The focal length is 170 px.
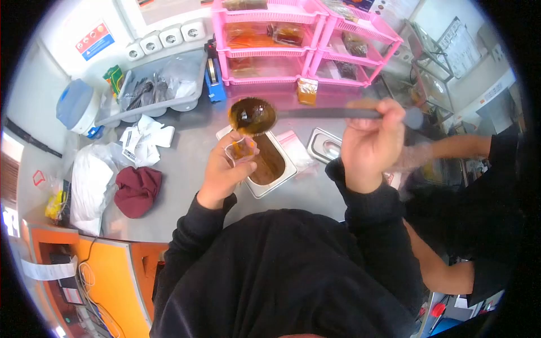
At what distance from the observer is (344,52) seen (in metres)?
0.479

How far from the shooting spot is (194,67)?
54.1 centimetres

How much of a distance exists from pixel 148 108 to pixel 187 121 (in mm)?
169

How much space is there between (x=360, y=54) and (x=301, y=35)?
10.63 inches

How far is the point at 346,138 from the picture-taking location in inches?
7.89

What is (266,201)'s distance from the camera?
0.591 meters

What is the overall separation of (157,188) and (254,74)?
0.554 metres

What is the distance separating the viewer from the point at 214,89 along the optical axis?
0.516 meters

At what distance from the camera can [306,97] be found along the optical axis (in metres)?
0.587

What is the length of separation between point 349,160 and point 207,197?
20.5 cm

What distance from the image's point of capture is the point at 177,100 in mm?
481

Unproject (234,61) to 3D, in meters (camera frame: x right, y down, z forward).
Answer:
(-0.127, -0.462, 0.609)

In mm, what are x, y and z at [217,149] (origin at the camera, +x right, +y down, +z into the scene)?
(-68, -32, 240)

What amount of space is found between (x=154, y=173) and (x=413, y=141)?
0.861 m

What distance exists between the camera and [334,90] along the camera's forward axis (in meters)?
0.739

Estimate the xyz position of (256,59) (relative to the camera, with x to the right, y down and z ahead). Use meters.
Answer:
(-0.035, -0.468, 0.610)

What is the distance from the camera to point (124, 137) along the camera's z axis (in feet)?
1.595

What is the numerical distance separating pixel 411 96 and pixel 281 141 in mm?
908
